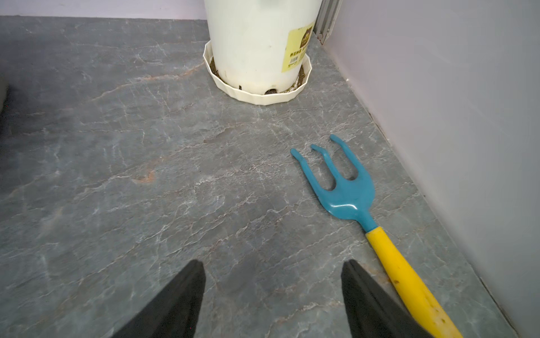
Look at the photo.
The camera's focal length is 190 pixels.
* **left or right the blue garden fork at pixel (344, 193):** right
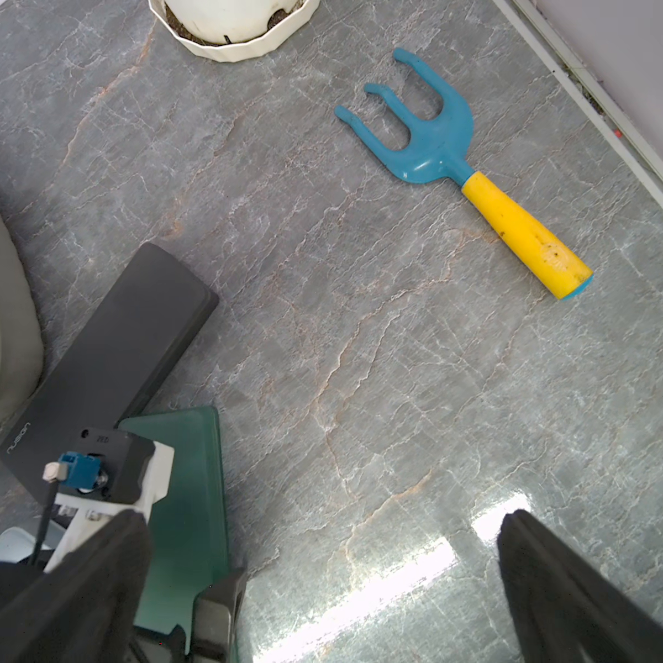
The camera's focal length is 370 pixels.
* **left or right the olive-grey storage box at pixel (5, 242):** left
